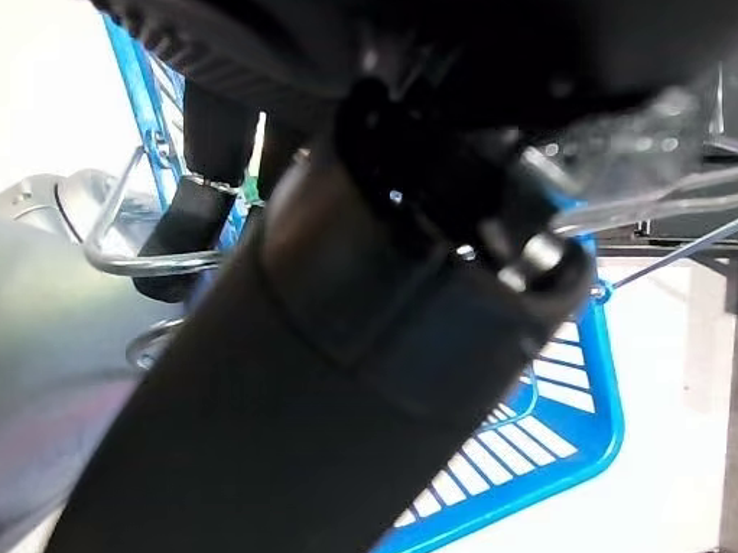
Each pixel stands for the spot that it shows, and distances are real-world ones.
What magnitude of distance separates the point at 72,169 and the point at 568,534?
83.8 centimetres

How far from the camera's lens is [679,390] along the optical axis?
2.298 ft

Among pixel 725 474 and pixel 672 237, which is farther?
pixel 725 474

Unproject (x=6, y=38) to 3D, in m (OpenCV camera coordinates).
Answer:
(-0.380, -0.250, 0.464)

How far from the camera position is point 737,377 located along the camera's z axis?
2.367 ft

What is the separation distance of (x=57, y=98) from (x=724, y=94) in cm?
73.4

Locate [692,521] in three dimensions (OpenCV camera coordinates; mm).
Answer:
(567, 431, 719)

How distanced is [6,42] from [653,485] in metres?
1.07

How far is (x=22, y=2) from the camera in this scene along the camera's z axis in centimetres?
46.7

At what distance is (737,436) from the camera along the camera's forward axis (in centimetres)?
71.7

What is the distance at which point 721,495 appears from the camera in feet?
2.41

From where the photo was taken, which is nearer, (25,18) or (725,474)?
(25,18)

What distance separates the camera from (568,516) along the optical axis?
0.65 metres

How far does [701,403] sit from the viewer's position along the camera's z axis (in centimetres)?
71.3

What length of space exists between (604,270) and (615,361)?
0.15 metres

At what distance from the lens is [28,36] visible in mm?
469

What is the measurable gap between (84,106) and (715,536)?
3.834 feet

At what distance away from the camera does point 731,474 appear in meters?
0.73

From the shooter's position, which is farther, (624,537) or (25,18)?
(624,537)

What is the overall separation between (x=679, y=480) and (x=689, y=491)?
0.04m

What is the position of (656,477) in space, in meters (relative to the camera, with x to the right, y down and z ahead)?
(0.480, 0.336, 0.694)
